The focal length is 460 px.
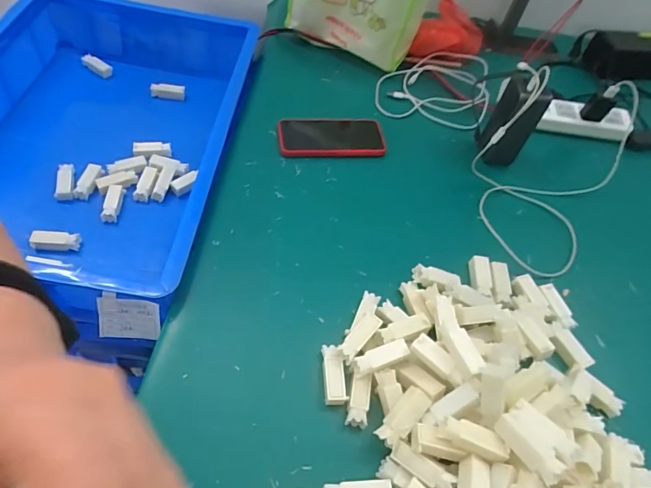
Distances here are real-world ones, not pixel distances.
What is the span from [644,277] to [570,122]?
30.5 cm

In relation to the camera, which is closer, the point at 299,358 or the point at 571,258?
the point at 299,358

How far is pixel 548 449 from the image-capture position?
405 mm

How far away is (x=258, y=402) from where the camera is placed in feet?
1.57

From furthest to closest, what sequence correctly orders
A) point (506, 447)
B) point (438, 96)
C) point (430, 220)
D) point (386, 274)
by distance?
point (438, 96) → point (430, 220) → point (386, 274) → point (506, 447)

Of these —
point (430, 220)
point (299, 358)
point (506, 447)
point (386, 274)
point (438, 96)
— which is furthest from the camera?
point (438, 96)

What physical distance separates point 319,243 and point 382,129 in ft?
0.89

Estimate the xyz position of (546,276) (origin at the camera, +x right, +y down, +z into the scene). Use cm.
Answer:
(29.7, 4.4, 63.3)

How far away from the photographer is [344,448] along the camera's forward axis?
0.47 meters

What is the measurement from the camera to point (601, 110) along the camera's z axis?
80.4cm

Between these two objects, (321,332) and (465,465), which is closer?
(465,465)

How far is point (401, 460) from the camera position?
44.3 cm

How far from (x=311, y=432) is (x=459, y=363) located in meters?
0.17

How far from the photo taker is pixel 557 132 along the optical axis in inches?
32.34

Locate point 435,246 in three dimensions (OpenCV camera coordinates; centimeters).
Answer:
(15.2, 0.4, 64.4)

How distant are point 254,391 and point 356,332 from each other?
0.417 ft

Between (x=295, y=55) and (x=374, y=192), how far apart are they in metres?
0.39

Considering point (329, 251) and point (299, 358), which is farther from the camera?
point (329, 251)

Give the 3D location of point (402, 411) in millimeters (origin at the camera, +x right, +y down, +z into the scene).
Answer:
(77, 168, 461)

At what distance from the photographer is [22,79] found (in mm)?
866

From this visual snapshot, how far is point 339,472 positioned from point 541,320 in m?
0.31

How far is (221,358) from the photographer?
0.51m

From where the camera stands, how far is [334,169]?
2.331 feet
